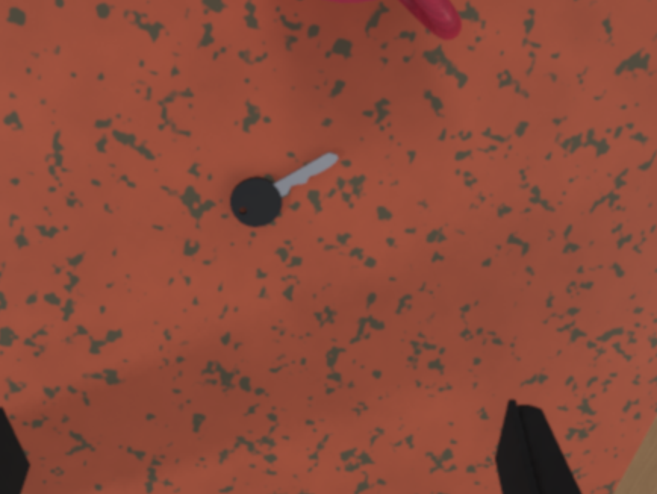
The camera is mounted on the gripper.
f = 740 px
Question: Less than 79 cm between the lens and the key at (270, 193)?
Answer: yep

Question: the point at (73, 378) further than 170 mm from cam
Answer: yep

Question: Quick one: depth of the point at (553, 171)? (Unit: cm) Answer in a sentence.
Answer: The range from the camera to the point at (553, 171) is 38.6 cm.

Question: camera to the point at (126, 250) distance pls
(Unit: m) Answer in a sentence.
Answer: The range from the camera to the point at (126, 250) is 0.373 m.

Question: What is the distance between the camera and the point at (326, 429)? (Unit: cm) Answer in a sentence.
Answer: From the viewpoint of this photo, the point at (326, 429) is 43.6 cm away.

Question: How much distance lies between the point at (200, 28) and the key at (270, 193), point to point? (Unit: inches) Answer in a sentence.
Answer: As the crow flies, the point at (200, 28) to the key at (270, 193) is 3.3 in.

